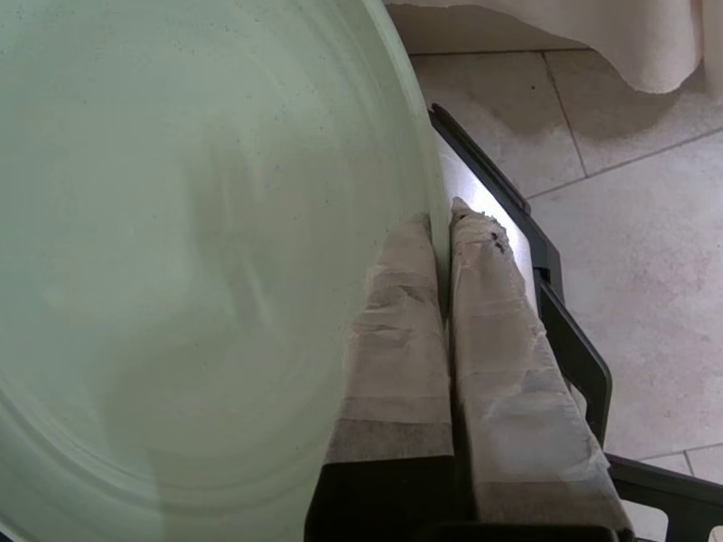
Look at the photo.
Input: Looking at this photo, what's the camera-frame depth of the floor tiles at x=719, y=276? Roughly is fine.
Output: About 0.60 m.
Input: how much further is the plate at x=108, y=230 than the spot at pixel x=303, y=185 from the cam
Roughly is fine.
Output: The gap is 0.03 m.
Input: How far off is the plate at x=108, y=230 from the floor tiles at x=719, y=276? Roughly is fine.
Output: That's roughly 0.61 m.
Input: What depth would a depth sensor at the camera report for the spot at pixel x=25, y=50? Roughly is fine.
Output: The camera is 0.18 m from the spot at pixel x=25, y=50.
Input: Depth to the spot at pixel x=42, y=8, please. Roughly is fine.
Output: I'd say 0.18 m.
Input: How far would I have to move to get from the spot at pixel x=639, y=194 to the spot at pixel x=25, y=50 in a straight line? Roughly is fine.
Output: About 0.60 m, straight-line.
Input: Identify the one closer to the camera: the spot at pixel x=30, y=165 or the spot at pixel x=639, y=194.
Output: The nearer one is the spot at pixel x=30, y=165.
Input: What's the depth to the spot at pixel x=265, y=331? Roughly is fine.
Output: It's roughly 0.19 m from the lens.
